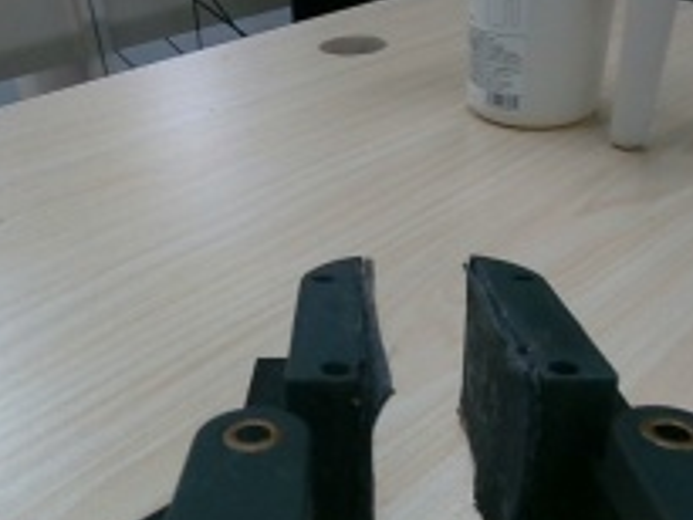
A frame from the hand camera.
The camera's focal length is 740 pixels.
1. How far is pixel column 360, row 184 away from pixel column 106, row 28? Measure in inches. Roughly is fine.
59
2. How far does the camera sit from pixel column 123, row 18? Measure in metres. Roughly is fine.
1.67
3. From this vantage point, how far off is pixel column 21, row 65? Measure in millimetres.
1605
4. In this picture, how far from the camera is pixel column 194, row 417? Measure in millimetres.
214
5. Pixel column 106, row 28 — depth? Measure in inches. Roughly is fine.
65
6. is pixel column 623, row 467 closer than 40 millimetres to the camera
No
